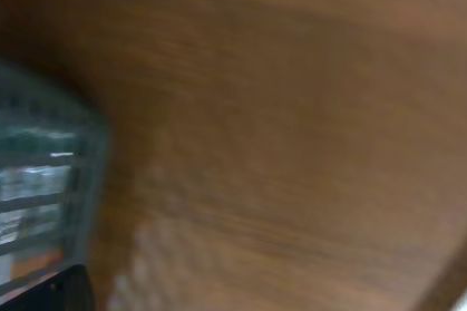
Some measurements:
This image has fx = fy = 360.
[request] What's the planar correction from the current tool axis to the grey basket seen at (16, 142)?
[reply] Left by 25.2 centimeters; down by 6.7 centimeters
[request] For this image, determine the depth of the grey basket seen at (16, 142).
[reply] About 34.3 centimeters
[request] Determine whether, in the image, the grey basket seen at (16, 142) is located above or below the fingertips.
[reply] Above
